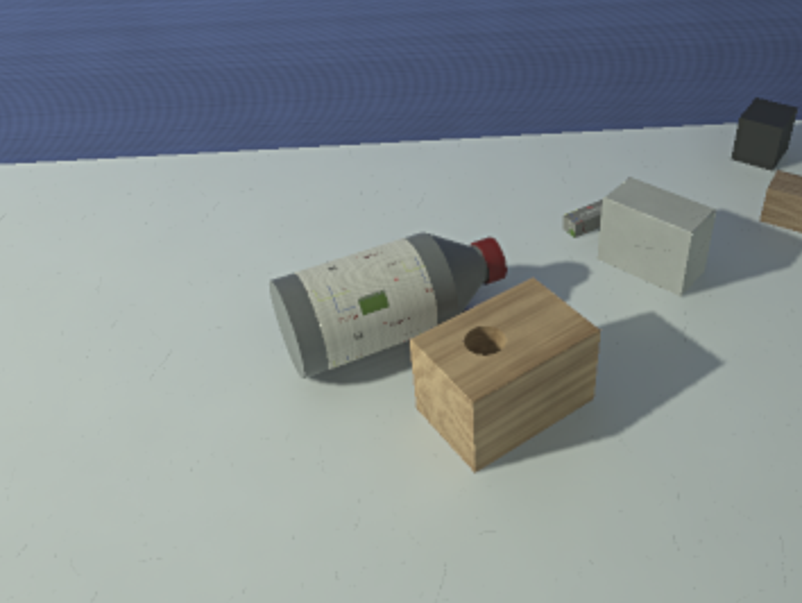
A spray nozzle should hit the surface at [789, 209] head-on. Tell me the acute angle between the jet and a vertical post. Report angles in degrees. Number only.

90

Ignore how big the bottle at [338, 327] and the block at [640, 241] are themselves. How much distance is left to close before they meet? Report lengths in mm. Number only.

83

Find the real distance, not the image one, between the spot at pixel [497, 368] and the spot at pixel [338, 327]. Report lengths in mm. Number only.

103

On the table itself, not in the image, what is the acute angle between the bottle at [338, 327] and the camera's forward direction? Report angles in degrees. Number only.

70

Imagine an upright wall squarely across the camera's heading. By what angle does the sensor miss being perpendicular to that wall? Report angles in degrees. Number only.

49

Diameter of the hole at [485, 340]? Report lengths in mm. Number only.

23

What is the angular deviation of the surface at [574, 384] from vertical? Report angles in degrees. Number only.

0

